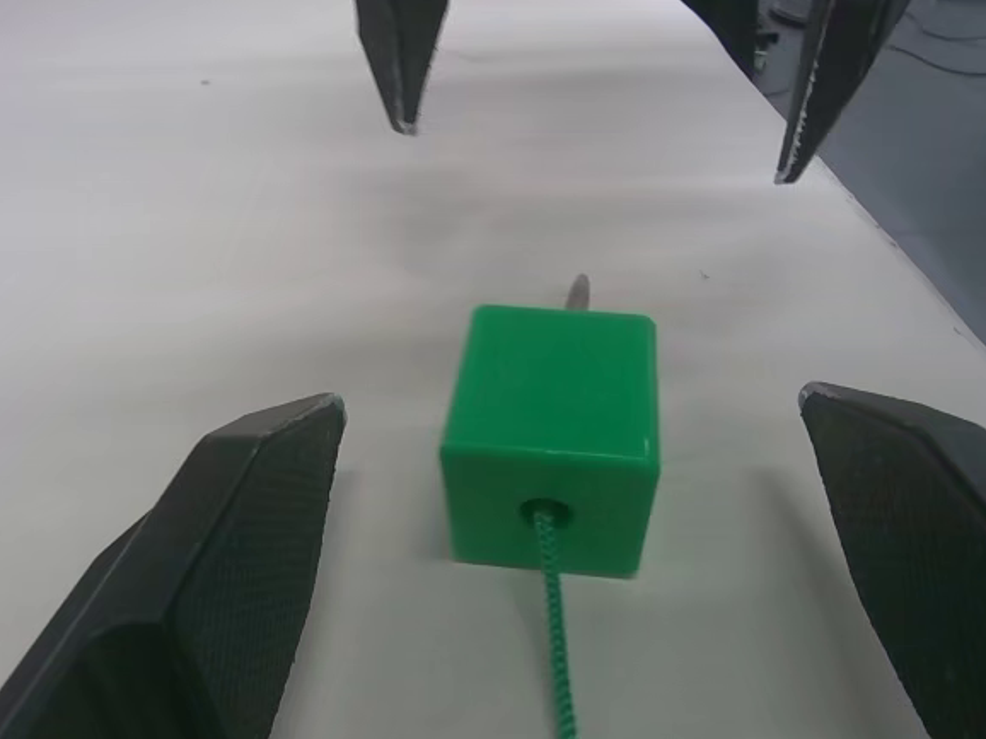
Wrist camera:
Prompt: Grasp planning: width of the dark green block @ <555, 429>?
A. 1.7cm
B. 7.7cm
C. 4.6cm
D. 2.8cm
Response: D.

Prompt: What depth would a depth sensor at the camera report for the dark green block @ <555, 429>?
A. 8.7cm
B. 5.1cm
Response: A.

